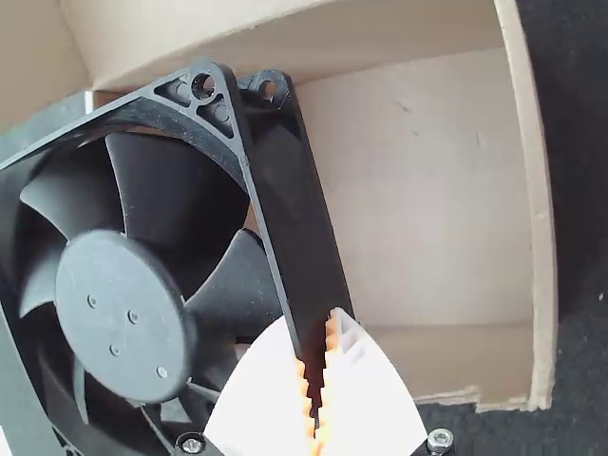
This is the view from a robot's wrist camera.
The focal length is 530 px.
**Question:** How far is the spot at pixel (580, 104) from where the picture was taken in m? Tell me briefly.
**Answer:** Roughly 0.194 m.

**Question:** Tell me which of the spot at pixel (33, 95) and the spot at pixel (397, 188) sits nearer to the lens. Tell me briefly.
**Answer:** Going with the spot at pixel (33, 95).

**Question:** So how far away from us is the spot at pixel (27, 348) in this picture in m? Tell me briefly.
**Answer:** Approximately 0.188 m.

**Question:** How far does the spot at pixel (560, 425) lie from the point of view of this shot in m? Answer in a sentence.
**Answer:** The spot at pixel (560, 425) sits about 0.210 m away.

**Question:** Please tell me the depth of the spot at pixel (125, 73) as seen from the camera. I need it in m. Answer in a sentence.
**Answer:** I'd say 0.187 m.

**Question:** Between the spot at pixel (125, 73) and the spot at pixel (27, 348), what's the distance in m? Tell me briefly.
**Answer:** Close to 0.122 m.

**Question:** How far into the scene is the spot at pixel (393, 37), counting from the camera in m? Tell me briefly.
**Answer:** Maybe 0.188 m.

